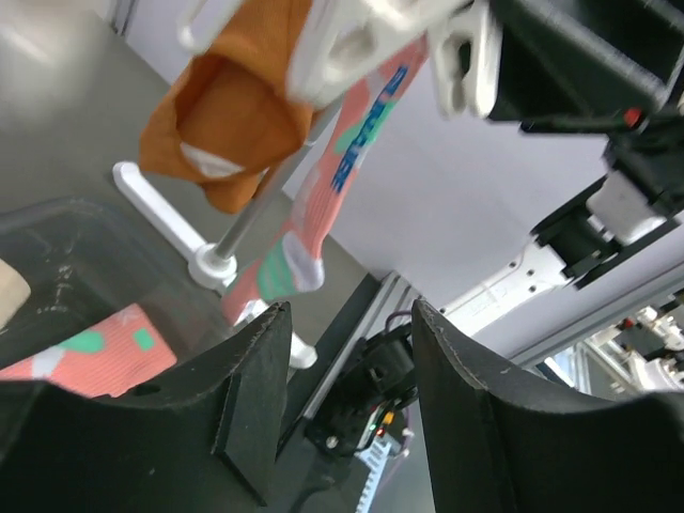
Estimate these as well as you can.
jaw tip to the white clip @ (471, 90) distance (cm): 9
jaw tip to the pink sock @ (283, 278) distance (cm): 23
